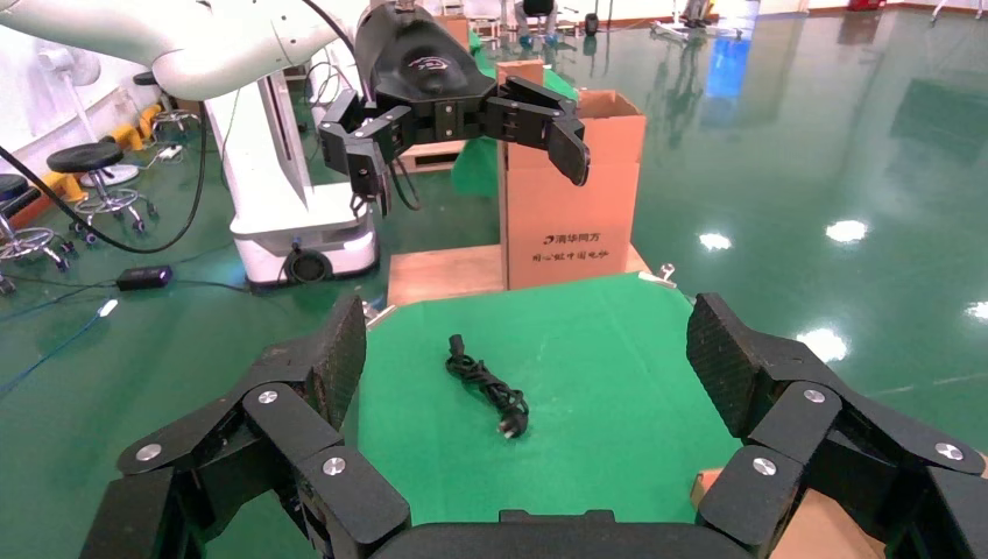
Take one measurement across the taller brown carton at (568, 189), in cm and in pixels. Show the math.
Real size ≈ 40.7 cm
Edge pixels: (501, 191), (637, 187)
Size in the image = √((637 - 501)² + (191 - 187)²) = 136 px
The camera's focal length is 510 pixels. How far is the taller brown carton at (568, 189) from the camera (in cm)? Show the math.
Distance from the camera = focal length × real size / size in the image = 510 × 40.7 / 136 = 152.6 cm
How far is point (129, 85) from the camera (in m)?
4.264
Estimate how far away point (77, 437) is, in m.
1.733
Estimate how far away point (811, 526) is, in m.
0.563
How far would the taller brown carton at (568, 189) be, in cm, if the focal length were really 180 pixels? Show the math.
Distance from the camera = focal length × real size / size in the image = 180 × 40.7 / 136 = 53.9 cm
